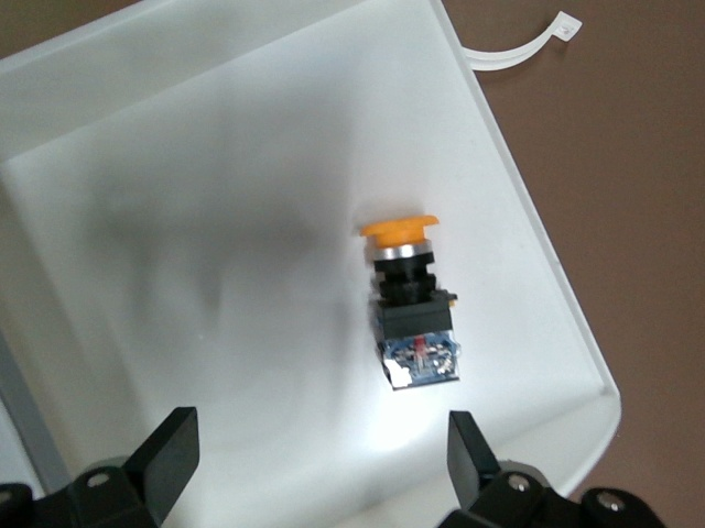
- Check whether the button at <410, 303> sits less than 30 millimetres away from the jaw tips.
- No.
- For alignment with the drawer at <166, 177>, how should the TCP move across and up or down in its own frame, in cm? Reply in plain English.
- To line the gripper up with the drawer at <166, 177> in its own frame, it should move 8.7 centimetres to the left and 9.8 centimetres up.
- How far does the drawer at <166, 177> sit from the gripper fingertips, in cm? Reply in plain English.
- The drawer at <166, 177> lies roughly 15.0 centimetres from the fingertips.
